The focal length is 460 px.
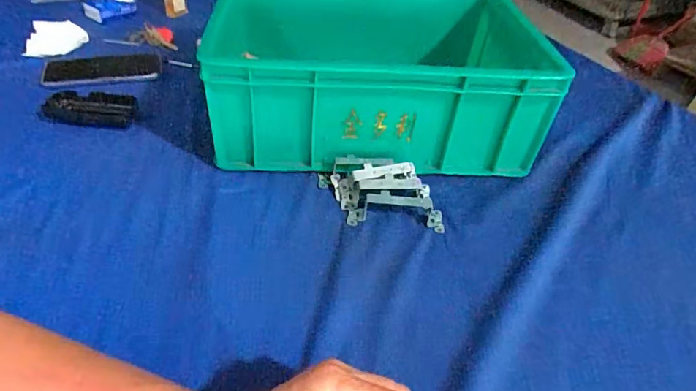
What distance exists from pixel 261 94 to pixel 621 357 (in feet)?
1.358

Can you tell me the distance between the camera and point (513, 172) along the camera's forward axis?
0.579 meters

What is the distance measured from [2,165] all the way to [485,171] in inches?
22.09

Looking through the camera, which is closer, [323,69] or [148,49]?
[323,69]

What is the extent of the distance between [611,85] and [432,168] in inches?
16.20

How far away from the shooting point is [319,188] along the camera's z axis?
0.540 metres

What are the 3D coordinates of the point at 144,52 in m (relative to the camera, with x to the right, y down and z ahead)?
(-0.328, -0.232, 0.735)

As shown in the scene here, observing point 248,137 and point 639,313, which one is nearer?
point 639,313

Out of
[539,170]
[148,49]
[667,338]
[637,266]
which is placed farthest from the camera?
[148,49]

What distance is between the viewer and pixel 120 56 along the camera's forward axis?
72.1 cm

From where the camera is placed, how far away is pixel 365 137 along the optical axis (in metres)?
0.537

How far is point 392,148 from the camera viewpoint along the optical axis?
551mm

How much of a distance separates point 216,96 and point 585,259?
424 millimetres

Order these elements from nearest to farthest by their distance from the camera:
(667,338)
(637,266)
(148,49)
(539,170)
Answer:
(667,338) → (637,266) → (539,170) → (148,49)

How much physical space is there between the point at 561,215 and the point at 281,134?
1.091 ft

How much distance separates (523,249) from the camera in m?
0.498

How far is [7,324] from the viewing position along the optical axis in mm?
318

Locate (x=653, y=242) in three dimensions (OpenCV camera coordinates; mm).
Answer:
(334, 50, 519)

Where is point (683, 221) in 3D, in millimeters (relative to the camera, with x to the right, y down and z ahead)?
(384, 29, 543)

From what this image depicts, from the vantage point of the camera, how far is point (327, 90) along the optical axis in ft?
1.581

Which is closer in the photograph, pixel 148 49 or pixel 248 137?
pixel 248 137

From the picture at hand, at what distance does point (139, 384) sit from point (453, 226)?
1.114 ft

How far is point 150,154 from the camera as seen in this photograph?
55.3 centimetres
